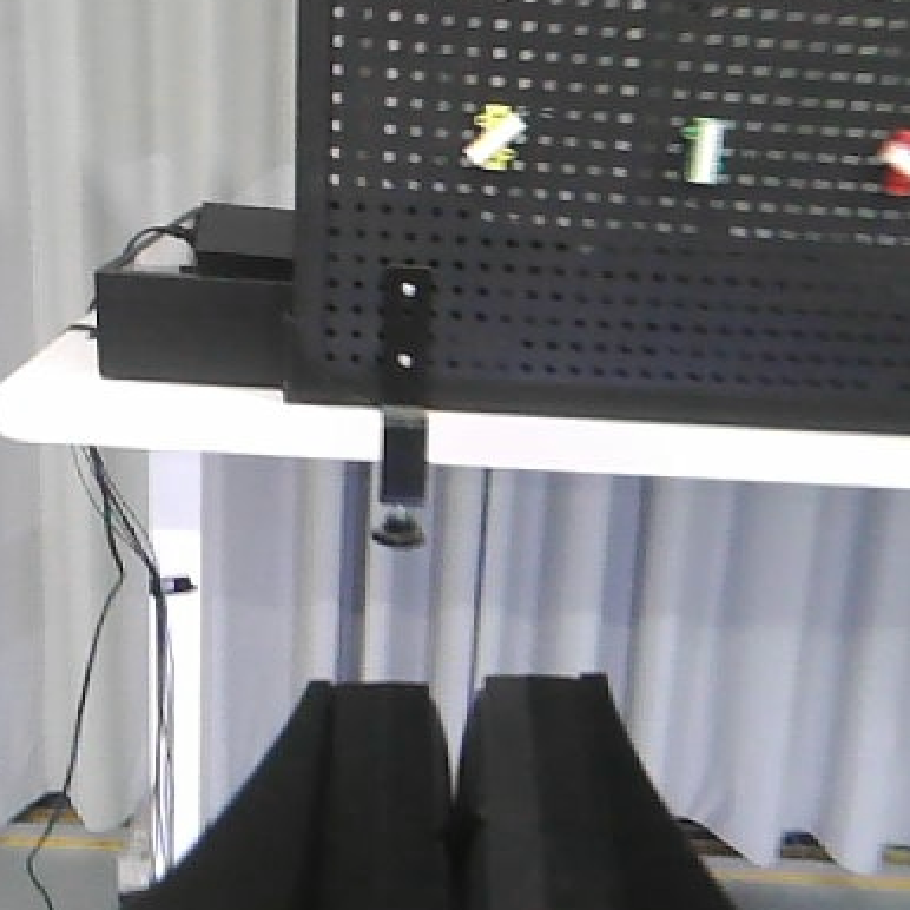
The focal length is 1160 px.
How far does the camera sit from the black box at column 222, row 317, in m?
0.762 m.

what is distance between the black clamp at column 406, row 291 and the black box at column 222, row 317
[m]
0.128 m.

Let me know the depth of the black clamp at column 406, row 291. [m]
0.727 m.

